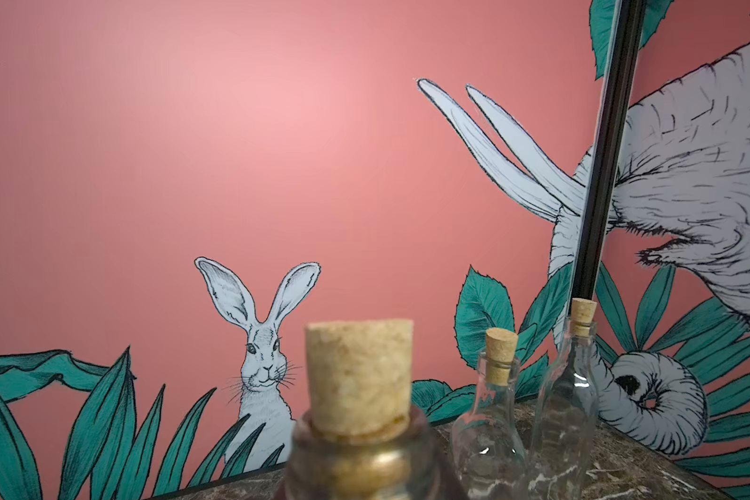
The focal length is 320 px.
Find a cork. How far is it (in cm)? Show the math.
Location: (501, 339)
Edge pixels: (501, 328), (501, 385)
Apparent size = 385 - 328 = 57 px
Physical size ≈ 3.9 cm
Distance from the camera = focal length · physical size / apparent size = 320 · 3.9 / 57 = 21.9 cm
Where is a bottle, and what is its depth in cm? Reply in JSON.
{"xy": [567, 400], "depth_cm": 33.3}
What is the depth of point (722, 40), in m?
0.50
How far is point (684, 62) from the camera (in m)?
0.55
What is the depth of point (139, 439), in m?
0.41
